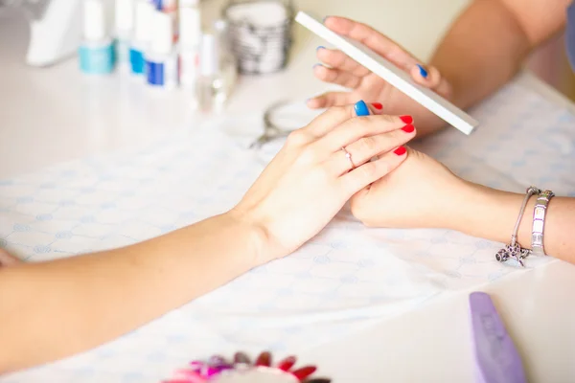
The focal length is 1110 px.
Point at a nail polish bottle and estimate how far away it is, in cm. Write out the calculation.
Position in the image: (161, 54)
Edge pixels: (160, 11), (162, 87)
Size in the image = √((162 − 160)² + (87 − 11)²) = 76 px
Physical size ≈ 7.7 cm
Depth = focal length × physical size ÷ size in the image = 1110 × 7.7 ÷ 76 = 112.5 cm
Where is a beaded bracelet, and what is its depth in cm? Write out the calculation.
Position in the image: (514, 243)
Edge pixels: (509, 259), (532, 186)
Size in the image = √((532 − 509)² + (259 − 186)²) = 77 px
Physical size ≈ 6.2 cm
Depth = focal length × physical size ÷ size in the image = 1110 × 6.2 ÷ 77 = 89.4 cm
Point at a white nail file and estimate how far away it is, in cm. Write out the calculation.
Position in the image: (391, 75)
Edge pixels: (297, 13), (473, 128)
Size in the image = √((473 − 297)² + (128 − 13)²) = 210 px
Physical size ≈ 17.5 cm
Depth = focal length × physical size ÷ size in the image = 1110 × 17.5 ÷ 210 = 92.5 cm
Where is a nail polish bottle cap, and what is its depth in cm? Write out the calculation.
Position in the image: (161, 33)
Edge pixels: (161, 11), (162, 54)
Size in the image = √((162 − 161)² + (54 − 11)²) = 43 px
Physical size ≈ 4.2 cm
Depth = focal length × physical size ÷ size in the image = 1110 × 4.2 ÷ 43 = 108.4 cm
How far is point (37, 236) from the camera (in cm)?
90.2
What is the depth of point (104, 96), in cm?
111.2
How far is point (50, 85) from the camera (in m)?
1.12
